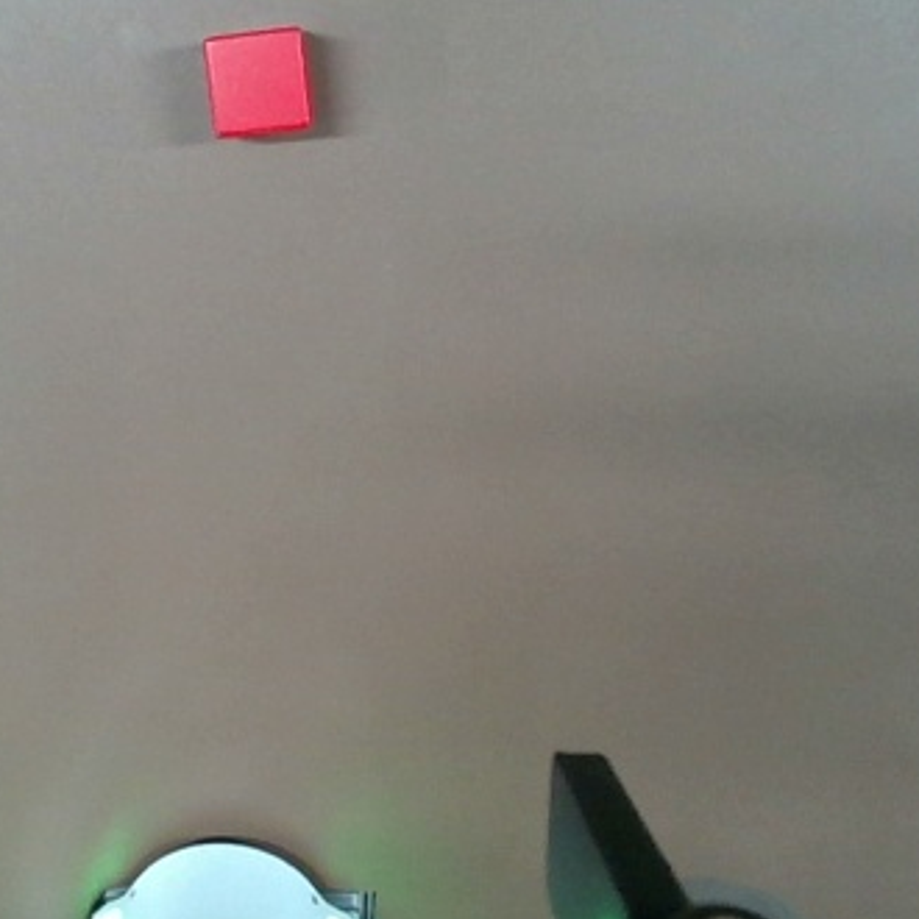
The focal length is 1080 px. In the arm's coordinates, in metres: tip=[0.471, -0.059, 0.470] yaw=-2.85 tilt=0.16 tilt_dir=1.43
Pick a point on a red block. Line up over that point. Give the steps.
Red block: pixel (257, 79)
Going straight down, the gripper lands at: (337, 327)
Offset right in the picture: about -0.036 m
Offset up in the picture: about 0.136 m
Picture right, in the arm's axes = (cos(yaw), sin(yaw)) = (cos(-2.85), sin(-2.85)) = (-0.958, -0.287)
Picture up, in the arm's axes = (-sin(yaw), cos(yaw)) = (0.287, -0.958)
Move = offset right * picture right + offset up * picture up = -0.036 * (-0.958, -0.287) + 0.136 * (0.287, -0.958) = (0.074, -0.120) m
Target = tip + move = (0.471, -0.059) + (0.074, -0.120) = (0.545, -0.179) m
Length of the move = sqrt(0.074^2 + (-0.120)^2) = 0.141 m
Lined up already (within 0.02 m)? 0.141 >= 0.02, so no
